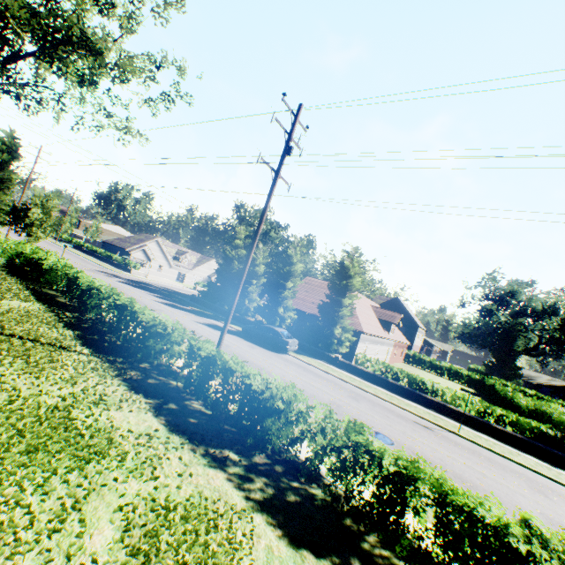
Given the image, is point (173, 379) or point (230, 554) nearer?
point (230, 554)

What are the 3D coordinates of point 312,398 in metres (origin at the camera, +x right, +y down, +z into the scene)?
(1.47, 5.59, 13.61)

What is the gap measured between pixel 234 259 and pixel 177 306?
9.28m

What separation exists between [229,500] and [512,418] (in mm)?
20617

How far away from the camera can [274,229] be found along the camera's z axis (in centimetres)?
3762

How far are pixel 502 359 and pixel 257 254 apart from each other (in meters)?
71.6

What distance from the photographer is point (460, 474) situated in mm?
10516

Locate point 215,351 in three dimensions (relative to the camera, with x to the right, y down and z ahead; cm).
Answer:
(-218, 227, 923)

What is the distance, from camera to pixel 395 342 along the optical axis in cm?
3978

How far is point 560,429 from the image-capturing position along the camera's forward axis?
677 inches

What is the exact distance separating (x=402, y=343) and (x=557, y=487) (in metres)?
32.0

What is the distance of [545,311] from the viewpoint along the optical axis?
202 feet

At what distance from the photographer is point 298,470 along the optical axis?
739cm

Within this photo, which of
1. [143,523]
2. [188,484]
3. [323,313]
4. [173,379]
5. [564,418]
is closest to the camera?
[143,523]

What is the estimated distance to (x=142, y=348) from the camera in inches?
439

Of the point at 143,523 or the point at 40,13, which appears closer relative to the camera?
the point at 143,523

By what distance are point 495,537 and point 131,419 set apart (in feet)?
25.9

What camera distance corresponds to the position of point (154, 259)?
55781mm

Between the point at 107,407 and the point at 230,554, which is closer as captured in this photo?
the point at 230,554

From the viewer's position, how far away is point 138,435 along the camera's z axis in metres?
6.68

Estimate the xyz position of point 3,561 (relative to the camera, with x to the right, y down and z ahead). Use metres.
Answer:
(-3.45, 3.45, 3.48)

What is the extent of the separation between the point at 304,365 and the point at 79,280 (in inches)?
591

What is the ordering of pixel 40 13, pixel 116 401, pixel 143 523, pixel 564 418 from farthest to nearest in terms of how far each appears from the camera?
pixel 564 418, pixel 40 13, pixel 116 401, pixel 143 523
